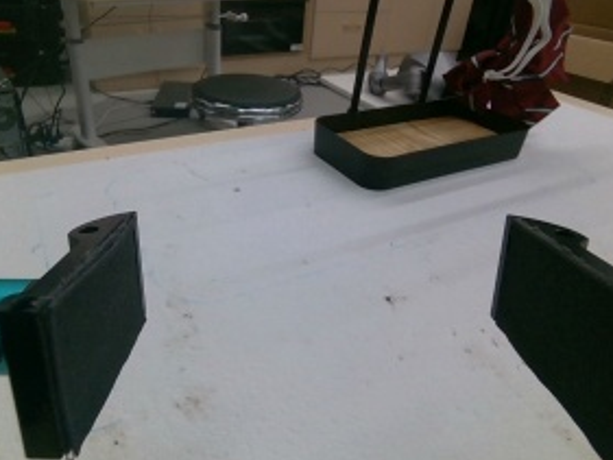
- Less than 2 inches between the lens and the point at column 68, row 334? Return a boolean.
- false
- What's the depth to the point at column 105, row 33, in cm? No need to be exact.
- 210 centimetres
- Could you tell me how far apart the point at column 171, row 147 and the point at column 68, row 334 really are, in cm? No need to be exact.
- 38 centimetres
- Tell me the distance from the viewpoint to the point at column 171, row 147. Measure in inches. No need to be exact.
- 17 inches
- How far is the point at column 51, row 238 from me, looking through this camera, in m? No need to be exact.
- 0.29 metres
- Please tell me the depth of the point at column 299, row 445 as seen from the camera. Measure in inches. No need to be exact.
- 8 inches
